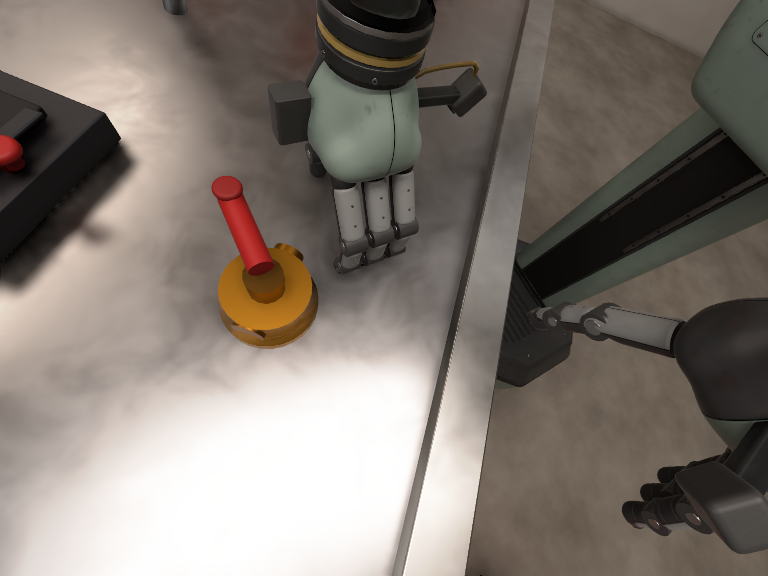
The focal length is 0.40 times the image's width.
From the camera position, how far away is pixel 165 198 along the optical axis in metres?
0.298

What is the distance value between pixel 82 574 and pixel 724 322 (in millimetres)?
382

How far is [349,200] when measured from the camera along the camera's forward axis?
22.3 centimetres

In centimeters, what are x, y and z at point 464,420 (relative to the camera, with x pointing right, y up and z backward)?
(6.5, -10.6, -26.1)

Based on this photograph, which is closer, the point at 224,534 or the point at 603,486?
the point at 224,534

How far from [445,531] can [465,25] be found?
660 mm

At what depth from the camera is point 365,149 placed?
0.632ft

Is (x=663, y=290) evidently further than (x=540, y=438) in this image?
Yes

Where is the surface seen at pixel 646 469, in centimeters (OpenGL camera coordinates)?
(97.5, -67.4, -120.9)

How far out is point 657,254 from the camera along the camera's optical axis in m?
0.721

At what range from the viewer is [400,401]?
27.5 cm

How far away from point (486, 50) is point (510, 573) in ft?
4.405

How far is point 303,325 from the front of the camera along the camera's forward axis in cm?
26.5

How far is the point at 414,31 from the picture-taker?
0.158 metres

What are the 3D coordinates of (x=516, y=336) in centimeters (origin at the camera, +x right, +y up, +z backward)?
(41.0, -15.0, -100.7)

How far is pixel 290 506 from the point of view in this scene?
0.759 feet

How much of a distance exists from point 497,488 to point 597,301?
3.028ft

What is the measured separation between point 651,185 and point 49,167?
0.934m

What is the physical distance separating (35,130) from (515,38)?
63.3cm

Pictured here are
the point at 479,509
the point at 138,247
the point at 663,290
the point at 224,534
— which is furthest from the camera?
the point at 663,290

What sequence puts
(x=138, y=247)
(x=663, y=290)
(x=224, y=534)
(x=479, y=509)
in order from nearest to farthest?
(x=224, y=534), (x=138, y=247), (x=479, y=509), (x=663, y=290)

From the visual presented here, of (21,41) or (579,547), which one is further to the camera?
(579,547)

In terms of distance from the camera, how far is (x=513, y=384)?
103.1 centimetres
